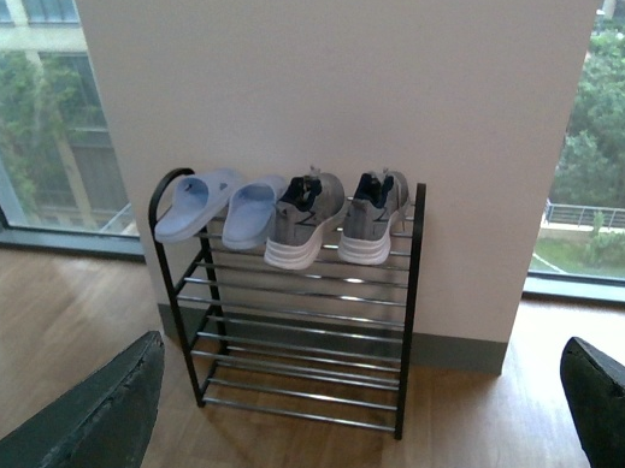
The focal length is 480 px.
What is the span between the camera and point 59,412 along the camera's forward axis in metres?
0.076

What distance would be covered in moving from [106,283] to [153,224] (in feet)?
2.790

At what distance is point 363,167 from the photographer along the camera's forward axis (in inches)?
32.77

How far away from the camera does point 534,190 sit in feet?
2.616

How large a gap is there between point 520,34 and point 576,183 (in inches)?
25.38

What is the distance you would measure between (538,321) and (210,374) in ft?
2.769

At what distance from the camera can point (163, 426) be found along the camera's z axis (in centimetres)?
104.9

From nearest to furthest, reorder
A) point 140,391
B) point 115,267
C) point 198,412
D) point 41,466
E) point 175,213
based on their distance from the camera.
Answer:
point 41,466 < point 140,391 < point 175,213 < point 198,412 < point 115,267

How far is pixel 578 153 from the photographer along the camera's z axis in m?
1.148

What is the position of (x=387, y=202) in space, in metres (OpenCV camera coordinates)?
(0.116, -0.049, 0.745)

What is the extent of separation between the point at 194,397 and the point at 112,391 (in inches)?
43.71

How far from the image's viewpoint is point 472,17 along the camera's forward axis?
684 mm

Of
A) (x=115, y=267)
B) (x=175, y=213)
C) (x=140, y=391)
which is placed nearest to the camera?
(x=140, y=391)

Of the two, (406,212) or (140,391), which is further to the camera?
(406,212)

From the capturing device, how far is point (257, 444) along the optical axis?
99.8 centimetres

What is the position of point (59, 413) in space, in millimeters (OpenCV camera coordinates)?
(-40, 28, 75)

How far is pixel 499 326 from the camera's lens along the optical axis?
3.214 feet

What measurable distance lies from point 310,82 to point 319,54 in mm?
46

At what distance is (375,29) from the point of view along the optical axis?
71.9cm

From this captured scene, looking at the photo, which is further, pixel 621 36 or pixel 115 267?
pixel 115 267

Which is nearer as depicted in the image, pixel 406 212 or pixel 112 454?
pixel 112 454

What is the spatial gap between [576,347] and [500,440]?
3.358ft

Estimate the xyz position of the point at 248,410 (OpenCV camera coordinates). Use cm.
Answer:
(-14.2, 39.4, 106.3)
